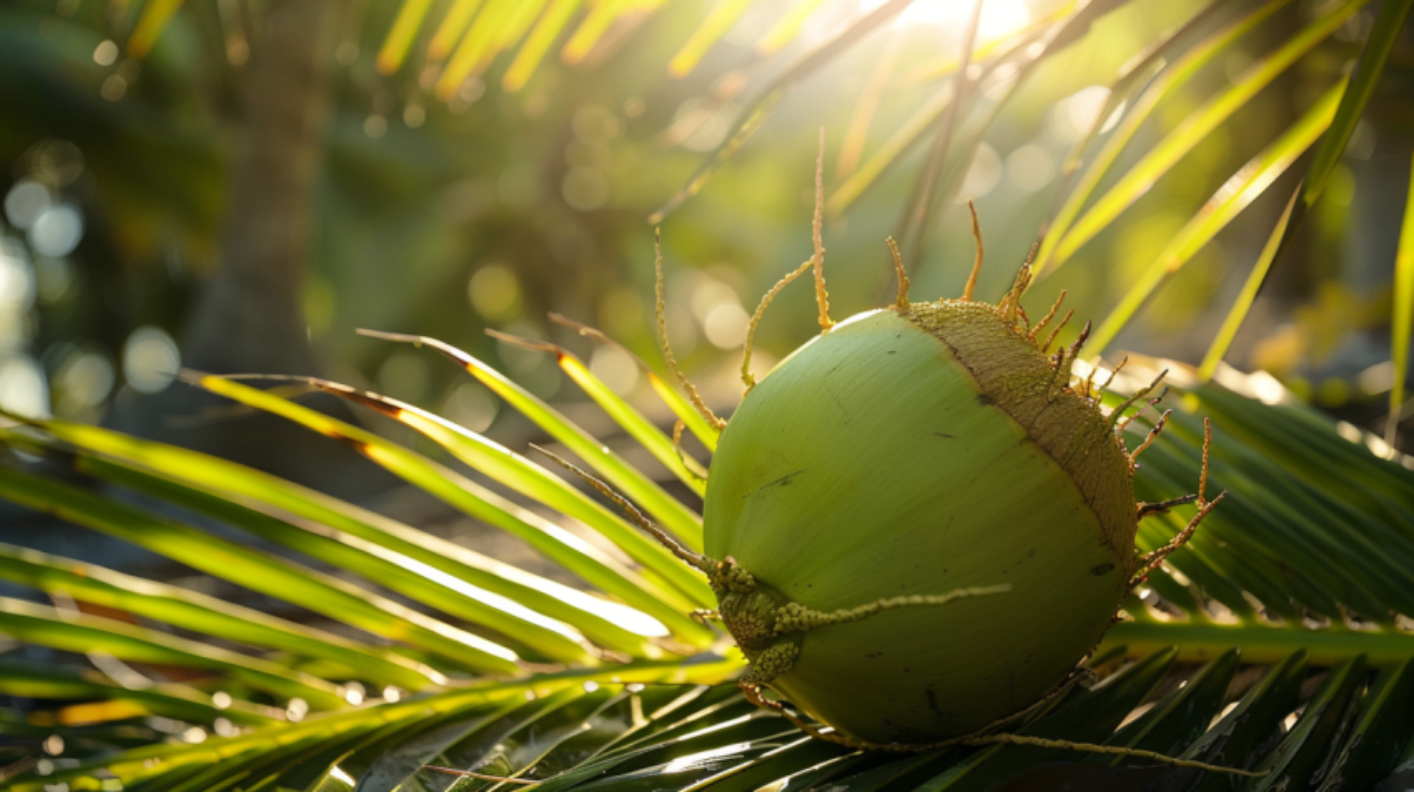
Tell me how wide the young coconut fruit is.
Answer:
7.2 inches.
